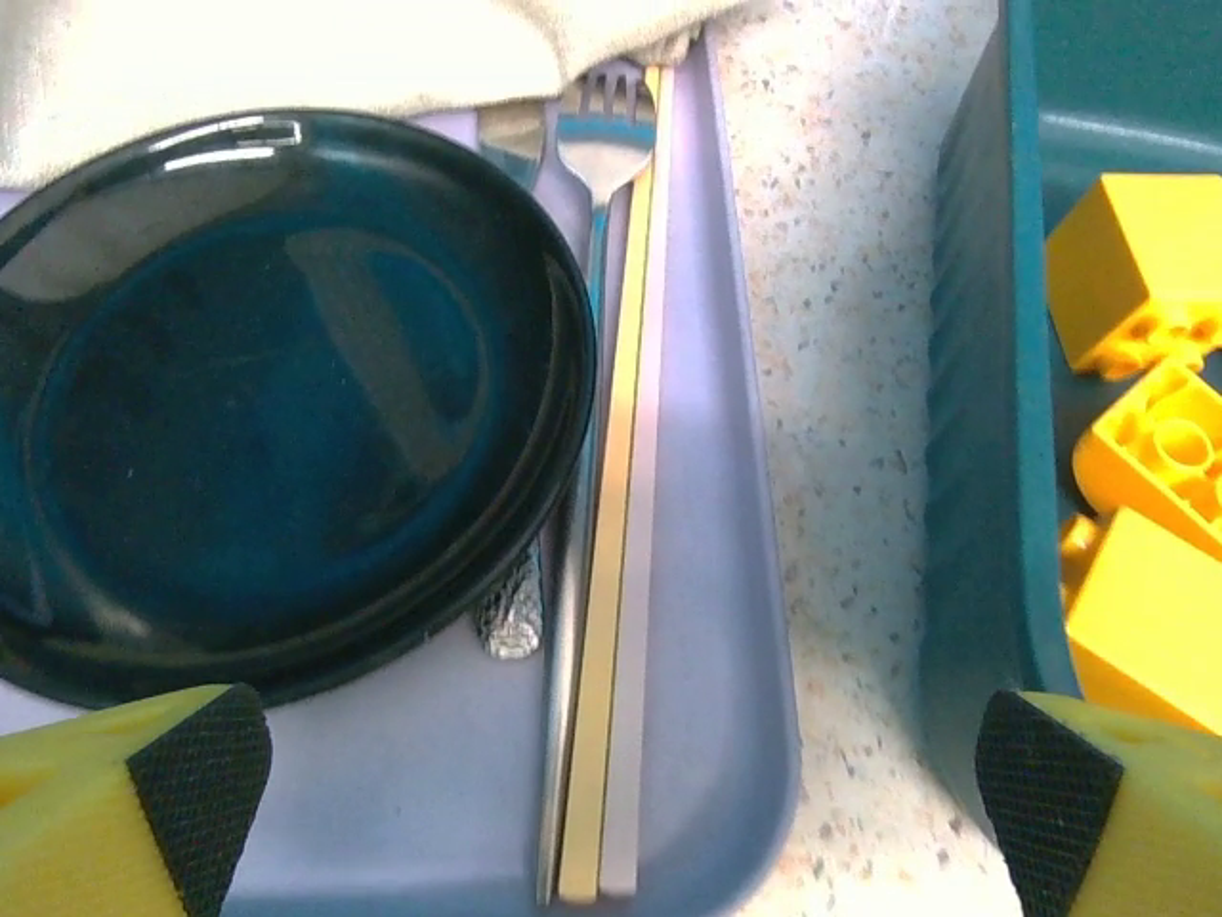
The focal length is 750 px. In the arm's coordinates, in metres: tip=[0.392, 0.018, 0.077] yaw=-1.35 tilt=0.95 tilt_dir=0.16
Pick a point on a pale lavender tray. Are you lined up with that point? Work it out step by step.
Pale lavender tray: at (401, 803)
Spot straight below the gripper: (597, 769)
Offset right in the image ~ -0.037 m
Offset up in the image ~ -0.007 m
Image right, in the arm's axes = (cos(yaw), sin(yaw)) = (cos(-1.35), sin(-1.35)) = (0.219, -0.976)
Image up, in the arm's axes = (-sin(yaw), cos(yaw)) = (0.976, 0.219)
Move = offset right * image right + offset up * image up = -0.037 * (0.219, -0.976) + (-0.007) * (0.976, 0.219) = (-0.015, 0.035) m
Target = tip + move = (0.392, 0.018) + (-0.015, 0.035) = (0.377, 0.053) m
Length of the move = sqrt((-0.015)**2 + 0.035**2) = 0.038 m
Lined up (within 0.02 m)? 0.038 >= 0.02, so no
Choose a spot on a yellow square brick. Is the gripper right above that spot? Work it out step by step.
Yellow square brick: at (1135, 266)
Spot straight below the gripper: (597, 769)
Offset right in the image ~ 0.123 m
Offset up in the image ~ 0.109 m
Image right, in the arm's axes = (cos(yaw), sin(yaw)) = (cos(-1.35), sin(-1.35)) = (0.219, -0.976)
Image up, in the arm's axes = (-sin(yaw), cos(yaw)) = (0.976, 0.219)
Move = offset right * image right + offset up * image up = 0.123 * (0.219, -0.976) + 0.109 * (0.976, 0.219) = (0.133, -0.096) m
Target = tip + move = (0.392, 0.018) + (0.133, -0.096) = (0.525, -0.078) m
Length of the move = sqrt(0.133**2 + (-0.096)**2) = 0.164 m
Lined up (within 0.02 m)? 0.164 >= 0.02, so no
